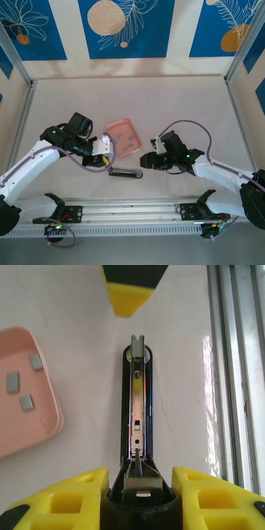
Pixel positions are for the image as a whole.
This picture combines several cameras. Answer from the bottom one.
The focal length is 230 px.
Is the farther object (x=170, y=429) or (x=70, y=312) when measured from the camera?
(x=70, y=312)

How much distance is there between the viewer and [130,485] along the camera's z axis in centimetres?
7.4

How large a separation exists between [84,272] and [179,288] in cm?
13.4

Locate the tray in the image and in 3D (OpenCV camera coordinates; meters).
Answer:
(46, 424), at (-0.101, 0.032, 0.267)

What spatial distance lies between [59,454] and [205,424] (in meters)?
0.17

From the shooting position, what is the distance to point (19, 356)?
283mm

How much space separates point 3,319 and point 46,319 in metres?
0.06

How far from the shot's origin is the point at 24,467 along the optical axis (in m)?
0.26

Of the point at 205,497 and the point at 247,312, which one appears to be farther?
the point at 247,312

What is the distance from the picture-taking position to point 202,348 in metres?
0.29

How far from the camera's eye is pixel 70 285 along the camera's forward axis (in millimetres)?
307

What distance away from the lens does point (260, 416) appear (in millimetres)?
269

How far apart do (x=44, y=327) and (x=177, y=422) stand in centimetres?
20.8

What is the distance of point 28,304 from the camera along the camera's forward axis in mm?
301

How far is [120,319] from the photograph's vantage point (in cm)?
29.6

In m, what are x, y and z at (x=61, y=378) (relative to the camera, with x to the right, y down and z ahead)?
(-0.088, -0.024, 0.280)

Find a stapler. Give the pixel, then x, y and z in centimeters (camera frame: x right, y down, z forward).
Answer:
(137, 396), at (0.5, -0.1, 22.7)

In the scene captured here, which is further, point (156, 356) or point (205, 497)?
point (156, 356)

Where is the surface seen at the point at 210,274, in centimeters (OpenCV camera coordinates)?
(11.0, -17.4, 31.1)
